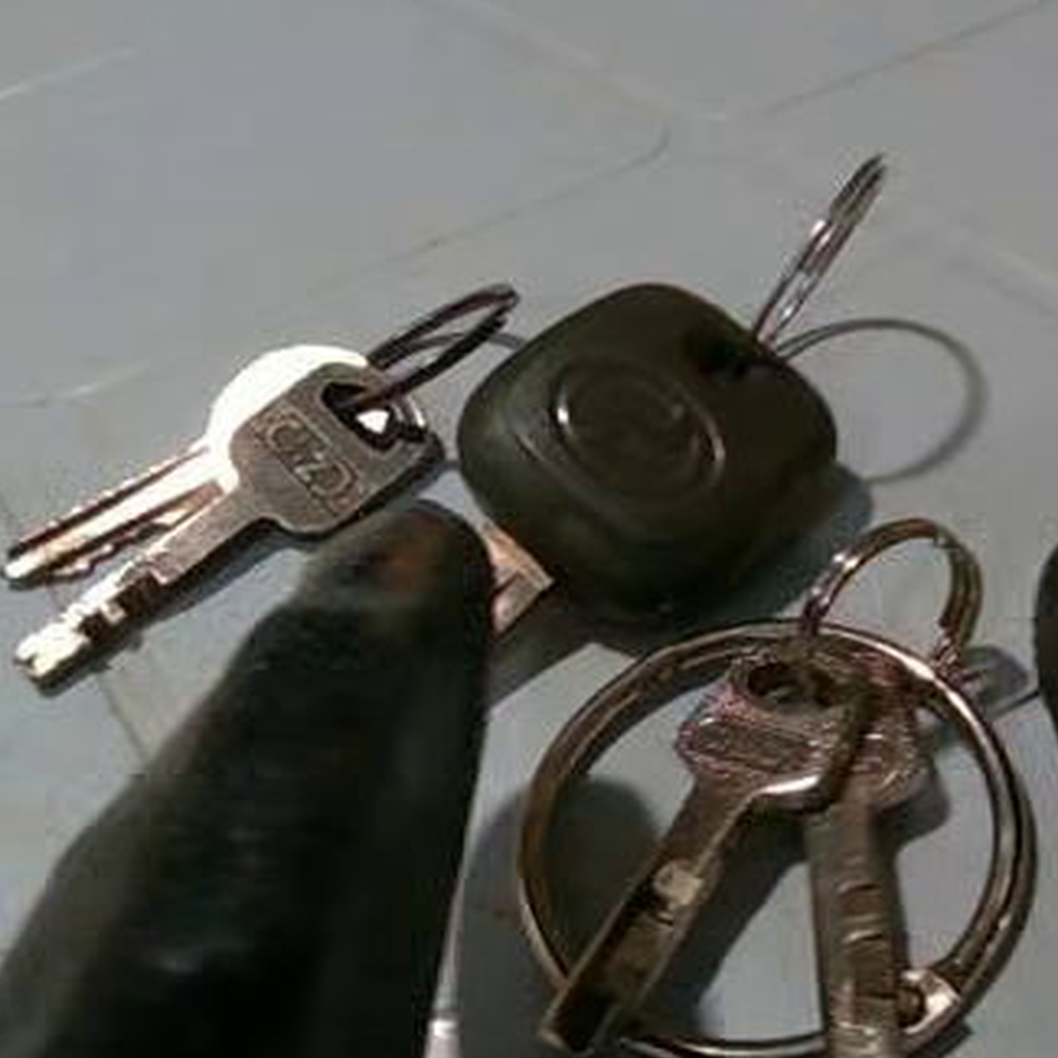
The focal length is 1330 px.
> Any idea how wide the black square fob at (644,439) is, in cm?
3.2 cm
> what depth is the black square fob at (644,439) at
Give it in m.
0.126 m
